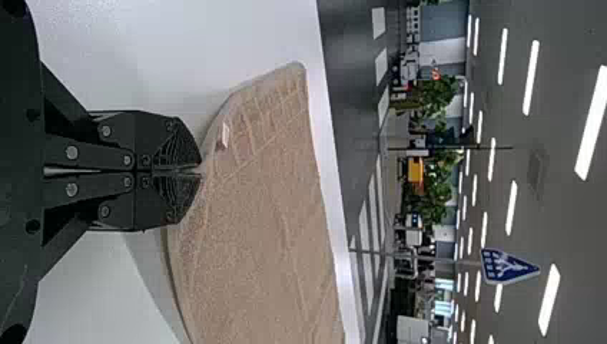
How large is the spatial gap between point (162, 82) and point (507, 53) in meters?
8.539

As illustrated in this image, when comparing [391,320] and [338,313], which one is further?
[391,320]

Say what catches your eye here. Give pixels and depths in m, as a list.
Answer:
- small pale tag (225, 134): 0.295 m

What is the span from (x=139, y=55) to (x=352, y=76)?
4.557 m

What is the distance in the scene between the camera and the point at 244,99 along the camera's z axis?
0.327 m

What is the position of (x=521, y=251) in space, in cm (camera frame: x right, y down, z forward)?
(405.3, 150.3, 570.5)

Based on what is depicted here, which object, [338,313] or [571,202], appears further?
[571,202]

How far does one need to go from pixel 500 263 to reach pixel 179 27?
12.136 ft

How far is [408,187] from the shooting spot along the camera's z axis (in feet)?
35.462

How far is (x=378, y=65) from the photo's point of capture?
6.533m

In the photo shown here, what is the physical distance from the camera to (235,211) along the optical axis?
1.040 ft

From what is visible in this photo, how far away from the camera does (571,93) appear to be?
3.866 metres

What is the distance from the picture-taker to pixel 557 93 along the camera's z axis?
14.022 feet

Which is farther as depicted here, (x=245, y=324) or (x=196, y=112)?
(x=245, y=324)

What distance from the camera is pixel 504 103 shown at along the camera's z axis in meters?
7.121

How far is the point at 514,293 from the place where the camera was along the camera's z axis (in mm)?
5998

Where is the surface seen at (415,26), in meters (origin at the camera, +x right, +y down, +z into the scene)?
(4.826, -6.202, 13.257)

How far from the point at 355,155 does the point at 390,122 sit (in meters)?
3.735
